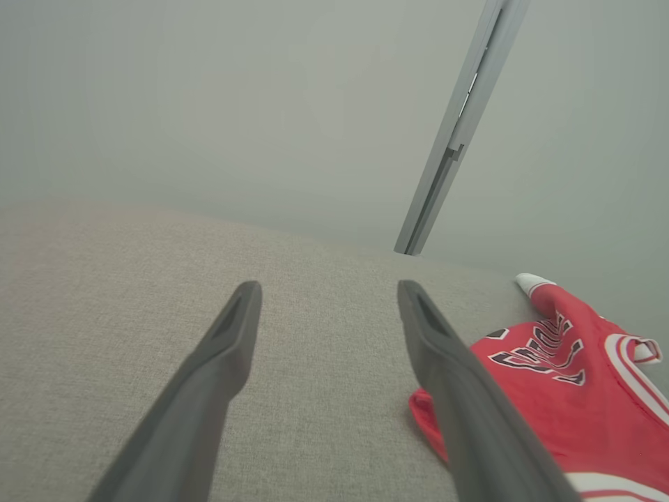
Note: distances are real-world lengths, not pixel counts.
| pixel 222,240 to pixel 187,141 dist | 37.8 centimetres |
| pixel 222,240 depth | 38.0 centimetres |
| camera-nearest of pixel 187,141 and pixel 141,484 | pixel 141,484 |
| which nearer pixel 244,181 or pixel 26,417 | pixel 26,417 |
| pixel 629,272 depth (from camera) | 84.4 centimetres |
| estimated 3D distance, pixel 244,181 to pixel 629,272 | 96.3 centimetres |
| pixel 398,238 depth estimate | 79.1 centimetres |
